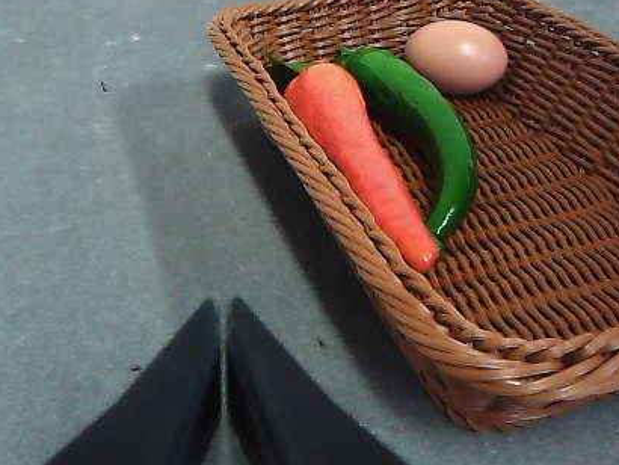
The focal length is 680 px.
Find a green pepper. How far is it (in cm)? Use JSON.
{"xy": [429, 121], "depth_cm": 34.7}
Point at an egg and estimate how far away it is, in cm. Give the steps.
Location: (456, 56)
Edges: (425, 26), (494, 85)
Size in the image = sqrt((494 - 425)**2 + (85 - 26)**2) = 91 px
Physical size ~ 5.4 cm
Distance from the camera = focal length * physical size / size in the image = 680 * 5.4 / 91 = 40.4 cm
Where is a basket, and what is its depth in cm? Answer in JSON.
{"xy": [577, 304], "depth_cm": 27.5}
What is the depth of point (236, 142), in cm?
41.2
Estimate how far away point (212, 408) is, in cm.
10.6
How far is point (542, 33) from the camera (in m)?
0.40
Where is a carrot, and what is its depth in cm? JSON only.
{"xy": [358, 153], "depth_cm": 31.7}
